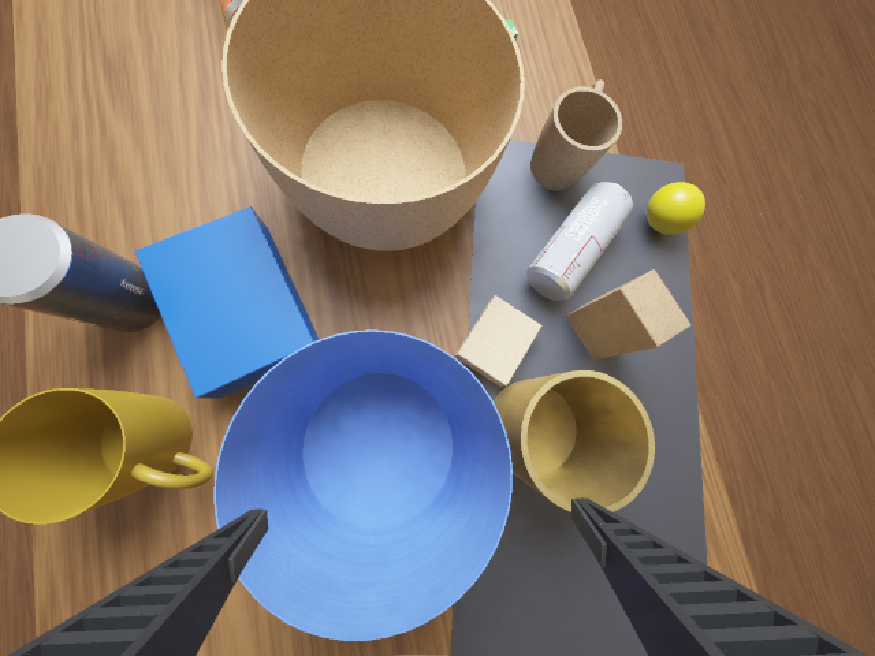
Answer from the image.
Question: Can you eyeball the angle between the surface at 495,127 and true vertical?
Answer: approx. 6 deg

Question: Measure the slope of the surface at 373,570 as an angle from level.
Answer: approx. 81 deg

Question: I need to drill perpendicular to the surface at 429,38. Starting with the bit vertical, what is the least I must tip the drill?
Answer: approx. 84 deg

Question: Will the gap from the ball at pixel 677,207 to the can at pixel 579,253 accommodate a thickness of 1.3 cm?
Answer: yes

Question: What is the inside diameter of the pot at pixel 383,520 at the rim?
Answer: approx. 18.7 cm

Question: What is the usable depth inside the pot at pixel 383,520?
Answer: approx. 13.4 cm

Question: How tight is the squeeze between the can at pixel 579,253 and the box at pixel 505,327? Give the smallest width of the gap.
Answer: approx. 3.6 cm

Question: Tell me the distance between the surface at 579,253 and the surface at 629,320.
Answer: approx. 8.9 cm

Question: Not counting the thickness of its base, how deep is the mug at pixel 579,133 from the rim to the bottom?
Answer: approx. 7.8 cm

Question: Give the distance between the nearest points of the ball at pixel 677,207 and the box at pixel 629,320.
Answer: approx. 10.9 cm

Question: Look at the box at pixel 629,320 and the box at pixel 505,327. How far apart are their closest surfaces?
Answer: approx. 4.1 cm

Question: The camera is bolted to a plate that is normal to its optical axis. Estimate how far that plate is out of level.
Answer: approx. 12 deg

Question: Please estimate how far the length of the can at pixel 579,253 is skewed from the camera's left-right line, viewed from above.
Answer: approx. 52 deg

